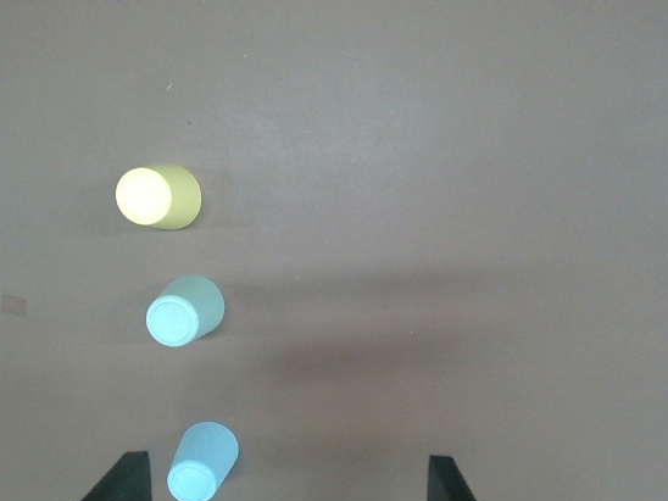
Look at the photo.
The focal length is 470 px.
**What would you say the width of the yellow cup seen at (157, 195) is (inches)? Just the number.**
2.6

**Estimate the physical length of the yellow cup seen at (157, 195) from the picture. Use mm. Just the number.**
94

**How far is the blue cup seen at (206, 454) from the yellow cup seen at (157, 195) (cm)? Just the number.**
27.8

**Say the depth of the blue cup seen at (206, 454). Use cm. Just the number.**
51.1

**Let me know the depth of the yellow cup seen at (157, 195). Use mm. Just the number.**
472

